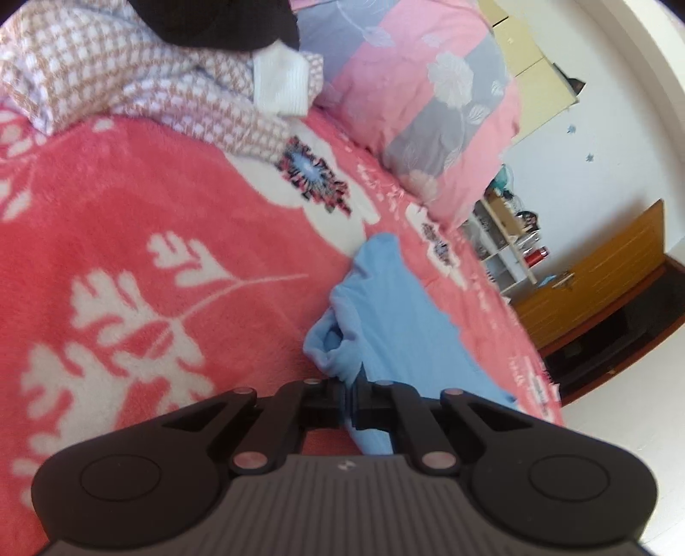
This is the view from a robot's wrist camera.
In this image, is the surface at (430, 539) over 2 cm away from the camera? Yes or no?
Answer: yes
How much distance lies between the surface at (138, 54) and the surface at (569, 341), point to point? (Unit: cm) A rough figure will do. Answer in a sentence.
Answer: In the real scene, the surface at (138, 54) and the surface at (569, 341) are separated by 320 cm, point to point.
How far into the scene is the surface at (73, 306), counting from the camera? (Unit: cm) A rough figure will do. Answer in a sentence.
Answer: The surface at (73, 306) is at a depth of 9 cm.
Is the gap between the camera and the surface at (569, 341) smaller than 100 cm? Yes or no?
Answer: no
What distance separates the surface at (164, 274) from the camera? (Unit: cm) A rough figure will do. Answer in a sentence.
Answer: In this image, the depth of the surface at (164, 274) is roughly 13 cm.
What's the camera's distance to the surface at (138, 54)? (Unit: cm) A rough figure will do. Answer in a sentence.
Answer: The estimated depth of the surface at (138, 54) from the camera is 13 cm.
